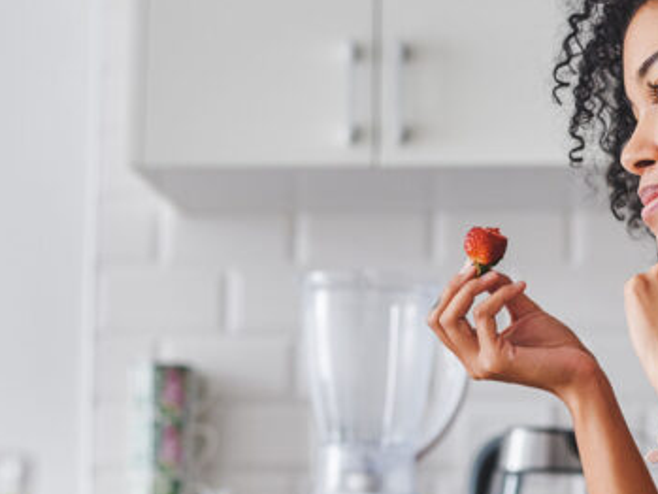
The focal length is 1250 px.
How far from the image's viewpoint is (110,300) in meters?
2.55

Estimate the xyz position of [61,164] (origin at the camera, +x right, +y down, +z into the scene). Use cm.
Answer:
(-54, -17, 263)

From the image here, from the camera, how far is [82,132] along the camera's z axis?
8.66 ft

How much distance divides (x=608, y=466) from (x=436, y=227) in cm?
134

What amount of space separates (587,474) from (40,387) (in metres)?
1.59

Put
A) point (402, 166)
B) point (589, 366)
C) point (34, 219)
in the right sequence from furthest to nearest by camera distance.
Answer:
point (34, 219), point (402, 166), point (589, 366)

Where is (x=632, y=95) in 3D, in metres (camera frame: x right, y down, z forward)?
(0.31, -0.16, 1.27)

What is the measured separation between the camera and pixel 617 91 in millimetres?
1575

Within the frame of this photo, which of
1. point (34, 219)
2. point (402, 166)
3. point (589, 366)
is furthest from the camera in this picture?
point (34, 219)

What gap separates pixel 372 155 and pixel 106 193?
0.66m

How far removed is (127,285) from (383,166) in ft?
2.14

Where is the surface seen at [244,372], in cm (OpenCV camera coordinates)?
(-17, 25, 250)

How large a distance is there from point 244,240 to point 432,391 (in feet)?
2.25

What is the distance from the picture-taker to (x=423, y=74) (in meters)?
2.21

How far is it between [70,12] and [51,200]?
0.40m

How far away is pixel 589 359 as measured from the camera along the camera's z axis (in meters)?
1.23

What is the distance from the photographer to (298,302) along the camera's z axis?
2.51m

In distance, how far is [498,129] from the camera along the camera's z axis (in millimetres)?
2184

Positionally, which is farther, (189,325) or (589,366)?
(189,325)

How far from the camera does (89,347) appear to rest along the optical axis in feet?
8.35

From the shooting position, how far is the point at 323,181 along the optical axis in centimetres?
234

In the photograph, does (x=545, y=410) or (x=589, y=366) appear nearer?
(x=589, y=366)

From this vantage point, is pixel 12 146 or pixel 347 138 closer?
pixel 347 138
